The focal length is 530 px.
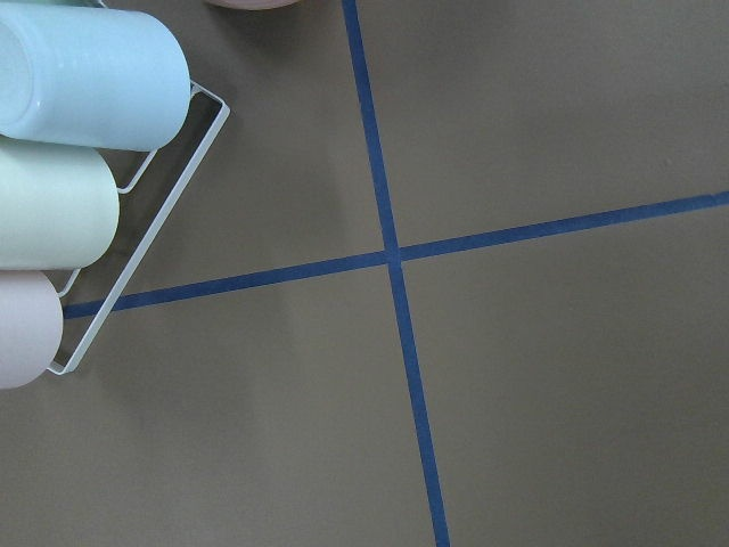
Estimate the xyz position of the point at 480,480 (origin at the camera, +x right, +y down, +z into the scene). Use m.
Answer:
(0.084, 0.149, 0.387)

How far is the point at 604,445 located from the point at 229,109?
36.8 centimetres

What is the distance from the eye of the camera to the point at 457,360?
388 millimetres

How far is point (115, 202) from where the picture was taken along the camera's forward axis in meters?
0.298

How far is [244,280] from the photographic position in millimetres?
390

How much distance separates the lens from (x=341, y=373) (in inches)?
15.33

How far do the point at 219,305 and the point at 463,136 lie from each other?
218 millimetres

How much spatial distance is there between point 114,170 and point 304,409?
0.224 metres

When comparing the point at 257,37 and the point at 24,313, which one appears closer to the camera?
the point at 24,313

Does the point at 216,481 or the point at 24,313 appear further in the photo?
the point at 216,481

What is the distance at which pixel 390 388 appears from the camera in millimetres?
389

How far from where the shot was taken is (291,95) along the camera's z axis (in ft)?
1.283

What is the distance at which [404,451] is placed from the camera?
38.8 cm

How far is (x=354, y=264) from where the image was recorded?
1.278 ft

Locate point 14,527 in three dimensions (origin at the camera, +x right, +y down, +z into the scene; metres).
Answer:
(-0.262, 0.187, 0.393)

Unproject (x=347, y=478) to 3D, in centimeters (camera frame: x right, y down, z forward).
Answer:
(-1.3, 14.8, 38.9)

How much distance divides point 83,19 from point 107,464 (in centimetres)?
30.2

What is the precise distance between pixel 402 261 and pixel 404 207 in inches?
1.55

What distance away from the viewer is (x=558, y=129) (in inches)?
15.25

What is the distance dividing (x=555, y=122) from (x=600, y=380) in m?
0.191
